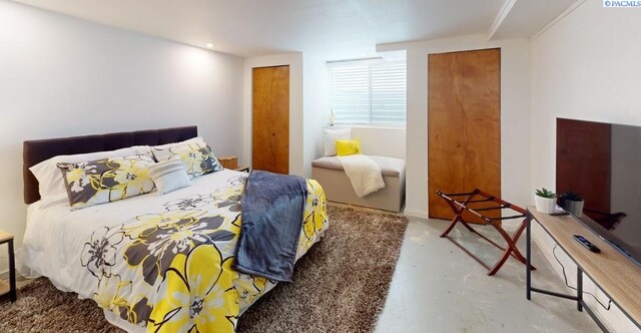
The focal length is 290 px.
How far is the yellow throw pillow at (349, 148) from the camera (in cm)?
480.9
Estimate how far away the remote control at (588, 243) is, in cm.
160.2
